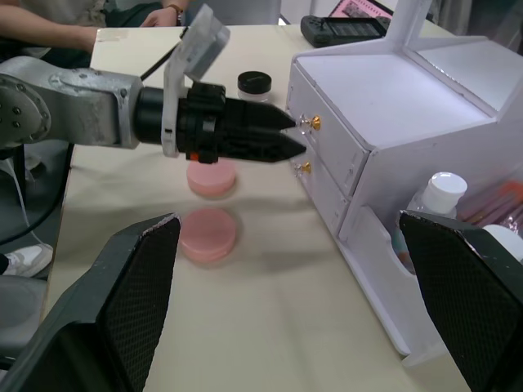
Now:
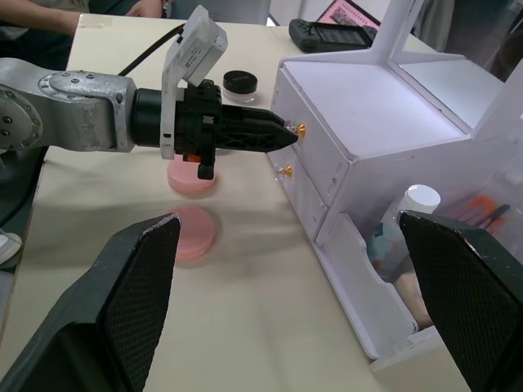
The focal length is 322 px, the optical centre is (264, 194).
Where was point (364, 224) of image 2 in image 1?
[387, 217]
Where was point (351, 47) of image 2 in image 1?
[365, 39]
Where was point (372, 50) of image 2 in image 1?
[386, 39]
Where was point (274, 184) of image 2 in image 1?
[294, 181]
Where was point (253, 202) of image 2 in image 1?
[273, 201]
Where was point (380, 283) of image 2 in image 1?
[407, 276]
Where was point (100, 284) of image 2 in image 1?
on the gripper
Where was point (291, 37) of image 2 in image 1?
[303, 34]
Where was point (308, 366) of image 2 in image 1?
[336, 363]
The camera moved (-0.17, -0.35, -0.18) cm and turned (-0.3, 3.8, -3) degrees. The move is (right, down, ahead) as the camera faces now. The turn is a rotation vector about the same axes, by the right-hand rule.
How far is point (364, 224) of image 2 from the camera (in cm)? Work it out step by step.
Match in image 1: (387, 217)
Lens distortion: small
Corrected for the turn = (387, 217) rotated by (0.3, -3.8, 3) degrees = (362, 221)
Disparity in y = 221 - 224 = -3 px, too small to triangulate
Depth: about 28.7 cm
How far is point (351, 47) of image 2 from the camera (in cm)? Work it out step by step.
Match in image 1: (365, 39)
Lens distortion: small
Corrected for the turn = (365, 39) rotated by (0.3, -3.8, 3) degrees = (350, 45)
Disparity in y = 45 - 47 = -2 px, too small to triangulate
Depth: about 66.9 cm
